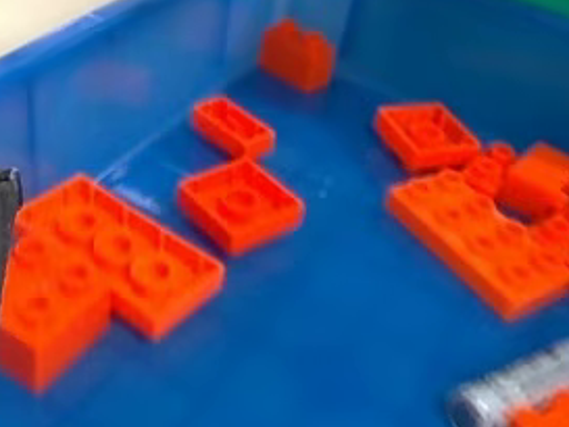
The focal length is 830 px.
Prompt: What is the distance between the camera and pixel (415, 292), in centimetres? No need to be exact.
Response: 27

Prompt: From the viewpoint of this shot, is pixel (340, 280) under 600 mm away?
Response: Yes.

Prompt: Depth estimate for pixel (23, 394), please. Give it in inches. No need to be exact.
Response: 8

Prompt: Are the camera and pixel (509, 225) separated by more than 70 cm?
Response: No.

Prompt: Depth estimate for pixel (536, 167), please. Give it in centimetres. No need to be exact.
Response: 31

